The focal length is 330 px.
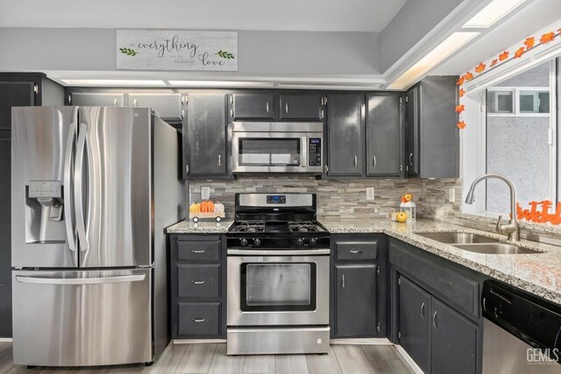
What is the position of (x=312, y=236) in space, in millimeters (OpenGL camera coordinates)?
(248, -387, -2531)

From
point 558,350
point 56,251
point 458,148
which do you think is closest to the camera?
point 558,350

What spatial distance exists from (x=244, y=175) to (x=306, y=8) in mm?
1495

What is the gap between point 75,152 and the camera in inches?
85.3

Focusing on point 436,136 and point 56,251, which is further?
point 436,136

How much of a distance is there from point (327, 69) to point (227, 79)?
0.85 m

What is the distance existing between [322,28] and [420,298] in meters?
2.21

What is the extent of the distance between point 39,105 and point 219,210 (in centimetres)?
167

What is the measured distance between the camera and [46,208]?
2.21m

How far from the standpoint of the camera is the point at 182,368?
2.28m

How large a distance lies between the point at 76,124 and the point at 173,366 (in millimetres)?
1785

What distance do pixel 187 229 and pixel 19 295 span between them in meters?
1.16

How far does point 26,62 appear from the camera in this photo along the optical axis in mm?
2635

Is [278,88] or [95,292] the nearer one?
[95,292]

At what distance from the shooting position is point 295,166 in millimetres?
2887

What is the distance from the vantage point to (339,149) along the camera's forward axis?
2.98 metres

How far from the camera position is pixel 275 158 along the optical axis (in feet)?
9.43

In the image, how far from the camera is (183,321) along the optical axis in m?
2.55

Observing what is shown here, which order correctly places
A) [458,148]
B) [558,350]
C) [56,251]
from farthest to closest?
[458,148]
[56,251]
[558,350]

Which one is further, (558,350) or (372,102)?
(372,102)

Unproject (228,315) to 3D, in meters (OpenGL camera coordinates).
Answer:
(-0.40, -0.98, -2.48)

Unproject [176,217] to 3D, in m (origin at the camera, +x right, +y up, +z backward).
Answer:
(-0.91, -0.27, -2.85)

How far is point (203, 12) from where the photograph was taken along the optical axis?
2479mm
